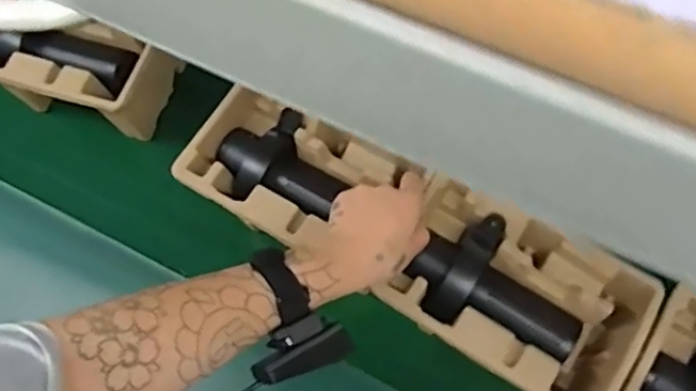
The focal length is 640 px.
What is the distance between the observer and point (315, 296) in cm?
47.9

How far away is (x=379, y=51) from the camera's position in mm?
924

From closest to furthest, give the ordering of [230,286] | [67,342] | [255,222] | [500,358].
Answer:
[67,342], [230,286], [500,358], [255,222]

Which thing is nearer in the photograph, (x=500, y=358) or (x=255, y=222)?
(x=500, y=358)

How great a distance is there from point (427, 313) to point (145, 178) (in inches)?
15.54

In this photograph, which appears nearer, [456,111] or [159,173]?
[159,173]

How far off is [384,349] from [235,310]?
0.874ft

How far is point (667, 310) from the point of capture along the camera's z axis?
1.827 feet

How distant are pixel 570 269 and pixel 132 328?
0.401 meters

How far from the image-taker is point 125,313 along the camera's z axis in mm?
394

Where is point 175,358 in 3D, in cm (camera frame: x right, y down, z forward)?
(-10.9, 10.3, 40.5)

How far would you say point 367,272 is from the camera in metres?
0.515

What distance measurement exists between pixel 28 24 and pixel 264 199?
0.468m

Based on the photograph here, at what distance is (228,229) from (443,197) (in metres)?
0.286

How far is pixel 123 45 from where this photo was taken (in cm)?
71.5

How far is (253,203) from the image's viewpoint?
24.06 inches

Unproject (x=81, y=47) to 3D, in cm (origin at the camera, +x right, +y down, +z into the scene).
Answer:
(-29.9, -16.6, 71.7)

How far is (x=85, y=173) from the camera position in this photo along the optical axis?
0.767 meters

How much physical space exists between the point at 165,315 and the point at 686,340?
0.468m

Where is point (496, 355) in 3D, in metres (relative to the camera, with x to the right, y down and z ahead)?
(0.129, 0.138, 0.552)

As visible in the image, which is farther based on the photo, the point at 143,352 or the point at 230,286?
the point at 230,286

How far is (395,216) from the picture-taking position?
1.756 feet

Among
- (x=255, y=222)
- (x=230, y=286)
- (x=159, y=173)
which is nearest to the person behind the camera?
(x=230, y=286)
